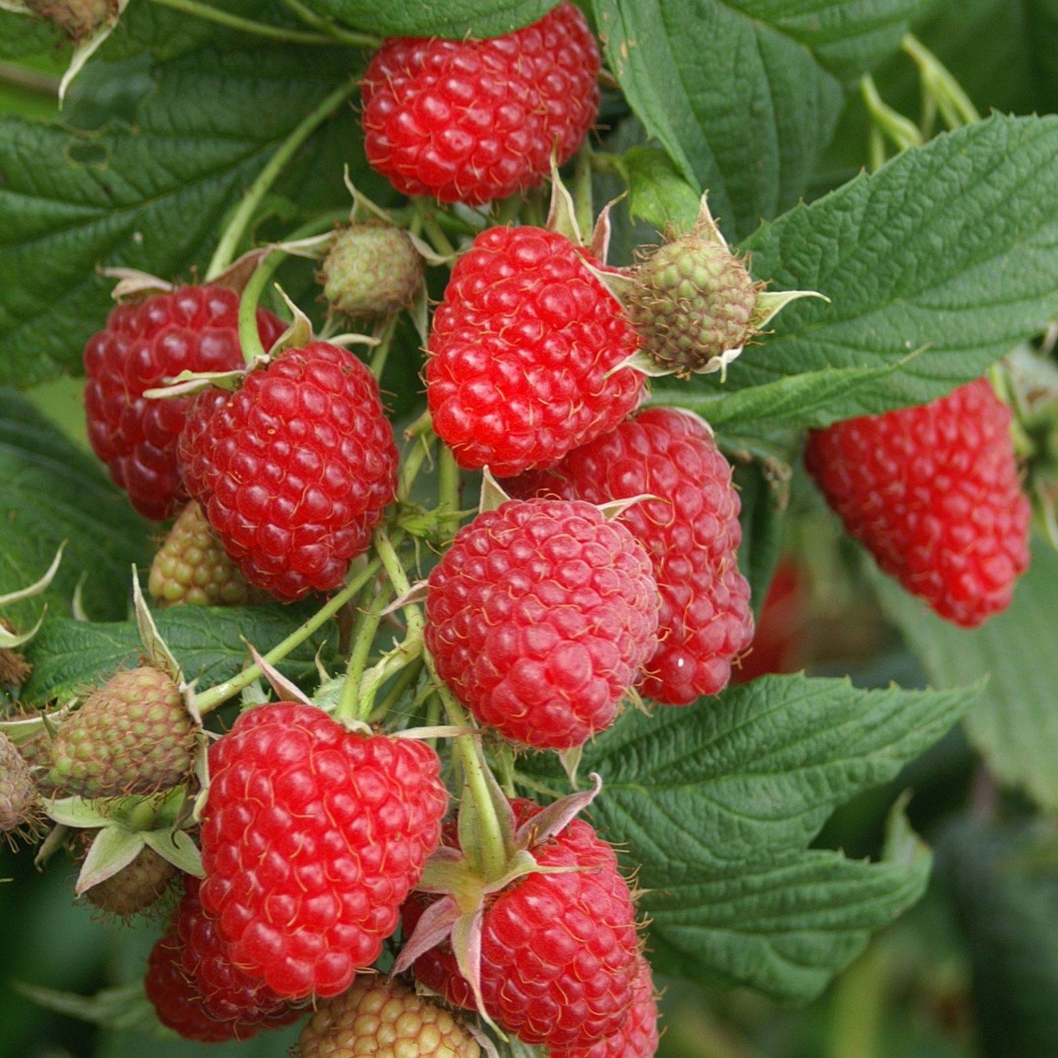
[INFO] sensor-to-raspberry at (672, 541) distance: 17.3 cm
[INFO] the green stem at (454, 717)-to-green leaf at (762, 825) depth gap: 2.8 cm
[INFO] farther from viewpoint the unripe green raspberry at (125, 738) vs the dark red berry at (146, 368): the dark red berry
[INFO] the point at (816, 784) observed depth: 19.2 cm
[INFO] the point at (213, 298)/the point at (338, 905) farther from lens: the point at (213, 298)
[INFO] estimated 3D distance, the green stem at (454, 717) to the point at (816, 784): 4.5 cm
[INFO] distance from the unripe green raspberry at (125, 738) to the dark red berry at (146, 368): 4.4 cm
